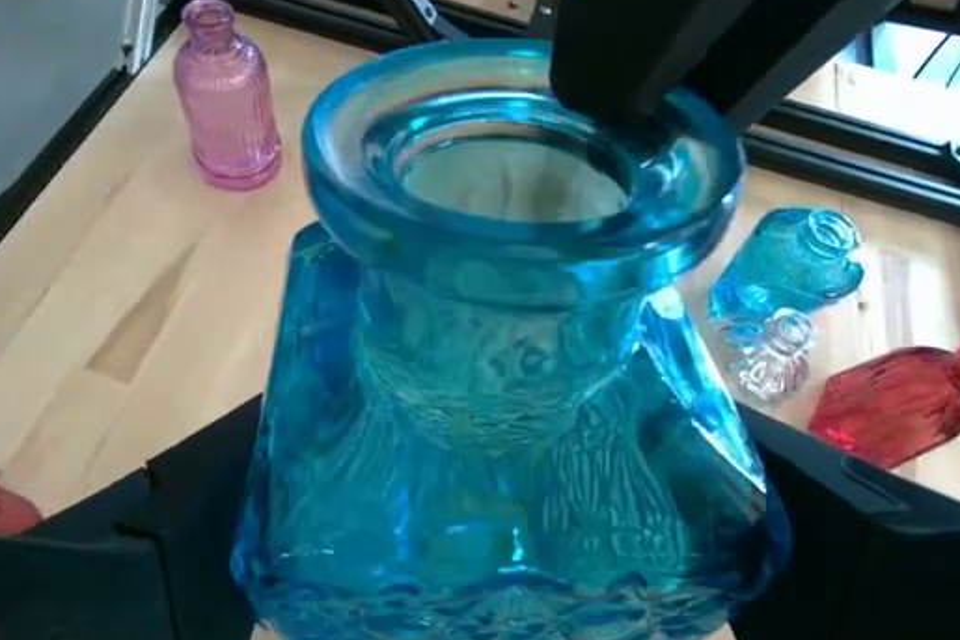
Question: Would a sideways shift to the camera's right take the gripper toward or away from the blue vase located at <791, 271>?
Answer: toward

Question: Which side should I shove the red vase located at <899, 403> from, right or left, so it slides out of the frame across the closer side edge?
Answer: left

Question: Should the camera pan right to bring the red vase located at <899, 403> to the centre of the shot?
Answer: yes

